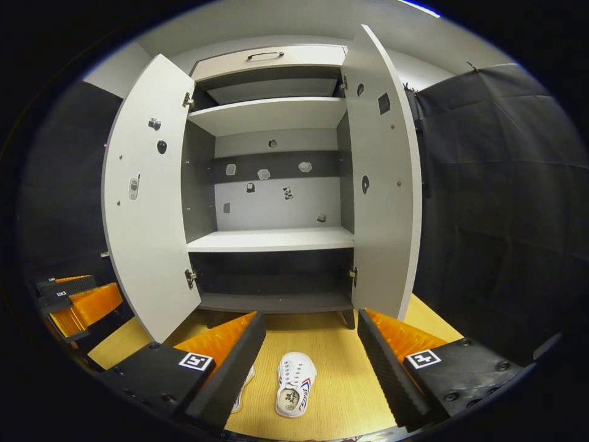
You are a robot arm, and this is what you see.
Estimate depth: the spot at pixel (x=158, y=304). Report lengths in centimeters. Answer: It's about 32.0 centimeters away.
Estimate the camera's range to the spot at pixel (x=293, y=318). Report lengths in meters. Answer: It's about 0.609 meters away.
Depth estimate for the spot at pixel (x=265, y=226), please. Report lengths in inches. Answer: I'd say 30.4 inches.
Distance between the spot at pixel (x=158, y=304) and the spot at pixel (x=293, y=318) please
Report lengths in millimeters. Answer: roughly 454 millimeters
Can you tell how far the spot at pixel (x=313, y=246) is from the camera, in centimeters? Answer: About 47.2 centimeters.
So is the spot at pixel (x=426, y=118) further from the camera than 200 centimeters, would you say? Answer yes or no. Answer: no
